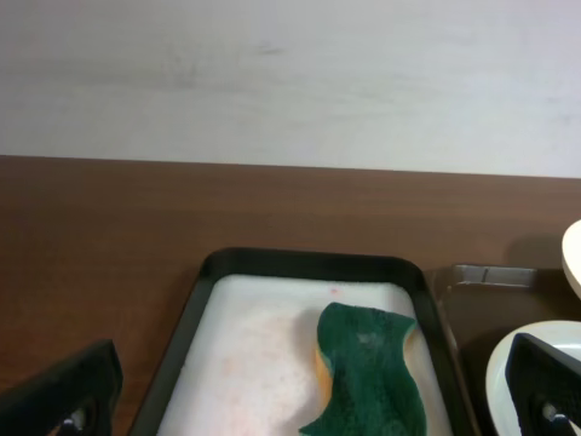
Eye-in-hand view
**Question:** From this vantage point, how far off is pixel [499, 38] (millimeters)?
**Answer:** 529

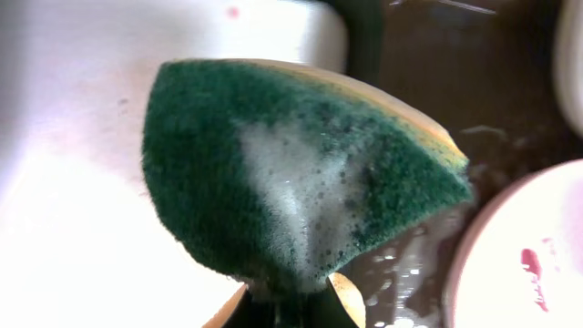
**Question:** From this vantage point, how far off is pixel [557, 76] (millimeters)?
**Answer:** 211

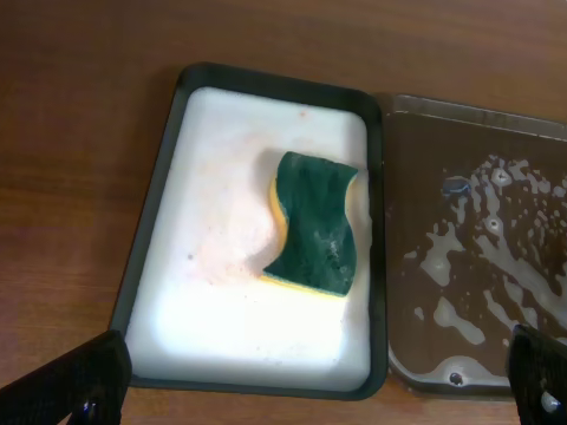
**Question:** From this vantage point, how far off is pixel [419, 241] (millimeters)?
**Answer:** 349

